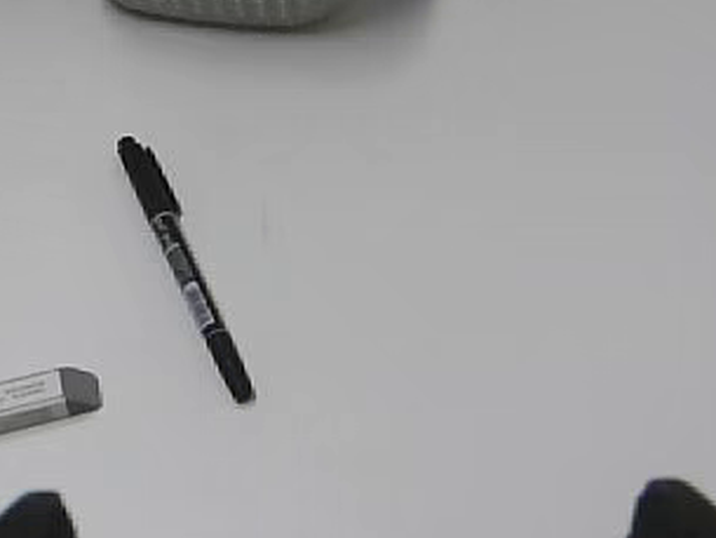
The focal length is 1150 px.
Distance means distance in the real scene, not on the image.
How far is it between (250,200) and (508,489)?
0.16m

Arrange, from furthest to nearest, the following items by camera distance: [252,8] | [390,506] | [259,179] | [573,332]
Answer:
[252,8] → [259,179] → [573,332] → [390,506]

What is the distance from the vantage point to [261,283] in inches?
17.29

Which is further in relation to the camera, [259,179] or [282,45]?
[282,45]

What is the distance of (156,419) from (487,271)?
137 millimetres

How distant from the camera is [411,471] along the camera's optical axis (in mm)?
385

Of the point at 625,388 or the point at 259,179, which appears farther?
the point at 259,179

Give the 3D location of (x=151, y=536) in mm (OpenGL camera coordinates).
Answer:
(-67, -87, -371)

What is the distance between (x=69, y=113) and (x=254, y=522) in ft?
0.71

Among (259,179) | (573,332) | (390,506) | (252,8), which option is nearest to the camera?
(390,506)

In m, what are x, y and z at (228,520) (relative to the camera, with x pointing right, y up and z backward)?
(-0.042, -0.083, -0.375)

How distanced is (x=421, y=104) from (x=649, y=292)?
134 millimetres

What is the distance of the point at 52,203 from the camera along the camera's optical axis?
46.8 cm

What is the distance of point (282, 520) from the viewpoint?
37.4 cm

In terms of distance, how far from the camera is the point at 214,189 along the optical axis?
47.2 centimetres

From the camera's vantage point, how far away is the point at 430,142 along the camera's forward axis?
48.8 cm

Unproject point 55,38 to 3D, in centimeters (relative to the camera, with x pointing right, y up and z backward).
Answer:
(-13.8, 10.4, -53.4)

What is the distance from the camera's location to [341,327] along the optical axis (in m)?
0.42

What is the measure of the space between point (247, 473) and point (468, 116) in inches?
7.66

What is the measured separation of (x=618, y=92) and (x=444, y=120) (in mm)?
78

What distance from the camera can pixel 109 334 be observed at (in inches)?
16.72

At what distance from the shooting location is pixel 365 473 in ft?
1.26
